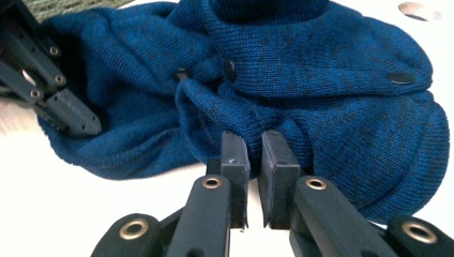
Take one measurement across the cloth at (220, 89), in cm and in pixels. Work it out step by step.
Physical span ≈ 24.2 cm
Edge pixels: (61, 64), (447, 126)
Apparent span = √((447 - 61)² + (126 - 64)²) = 391 px
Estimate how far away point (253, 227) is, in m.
0.154
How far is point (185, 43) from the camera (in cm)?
15.0
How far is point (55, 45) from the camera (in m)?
0.171
